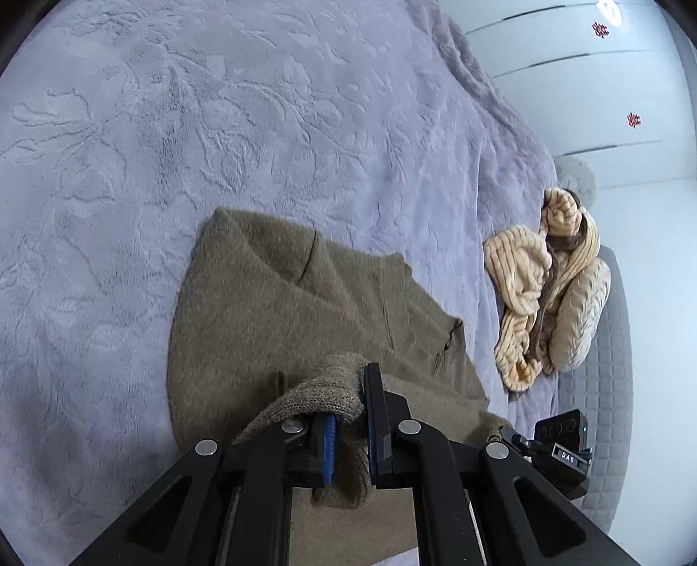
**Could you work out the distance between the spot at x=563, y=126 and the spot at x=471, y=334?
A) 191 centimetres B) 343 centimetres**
A) 191 centimetres

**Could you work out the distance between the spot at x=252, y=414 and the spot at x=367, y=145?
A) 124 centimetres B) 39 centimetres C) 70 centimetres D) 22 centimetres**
D) 22 centimetres

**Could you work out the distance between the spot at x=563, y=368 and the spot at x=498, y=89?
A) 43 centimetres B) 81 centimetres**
B) 81 centimetres

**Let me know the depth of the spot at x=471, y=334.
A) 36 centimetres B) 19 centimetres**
A) 36 centimetres

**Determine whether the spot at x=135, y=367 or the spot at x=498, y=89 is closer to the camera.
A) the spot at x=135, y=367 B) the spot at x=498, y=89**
A) the spot at x=135, y=367

